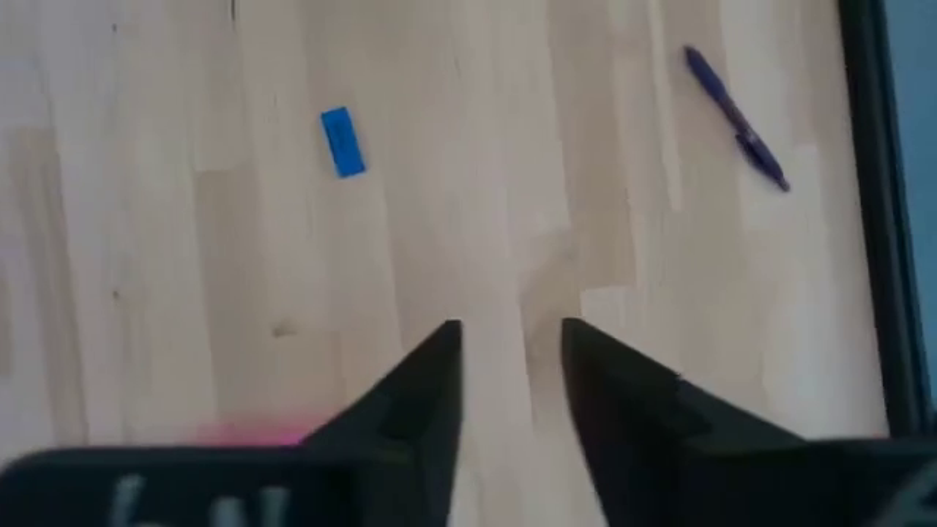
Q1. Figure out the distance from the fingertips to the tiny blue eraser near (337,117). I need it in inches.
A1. about 11.7 inches

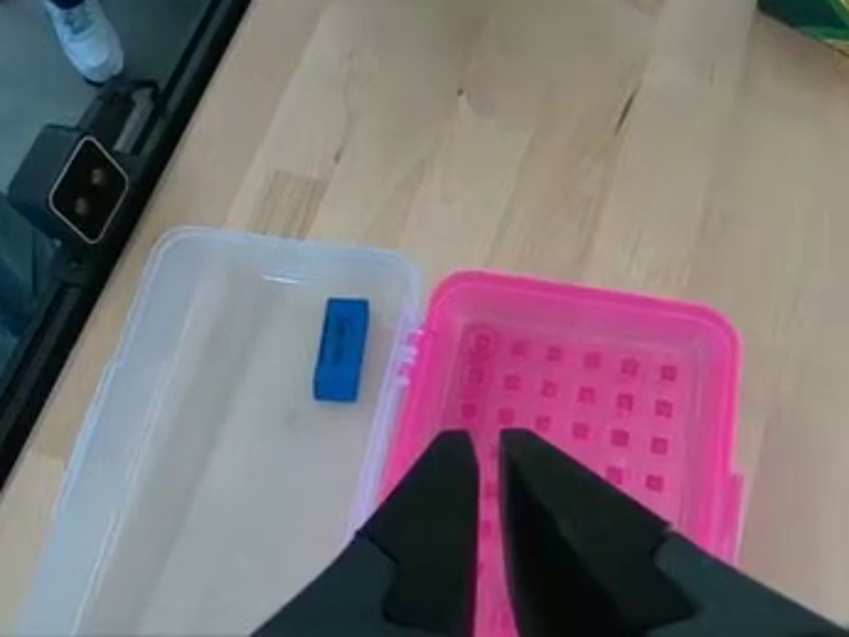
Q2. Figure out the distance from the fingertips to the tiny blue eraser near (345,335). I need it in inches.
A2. about 10.7 inches

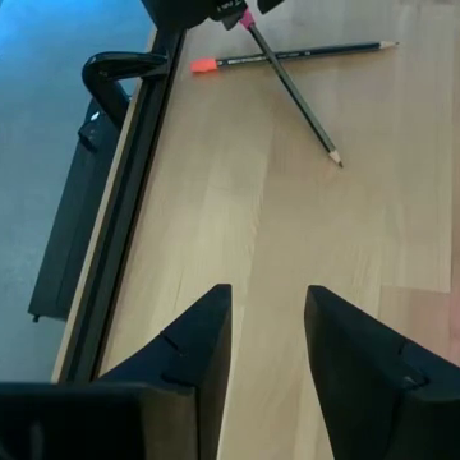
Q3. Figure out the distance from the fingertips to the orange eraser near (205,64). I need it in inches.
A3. about 12.6 inches

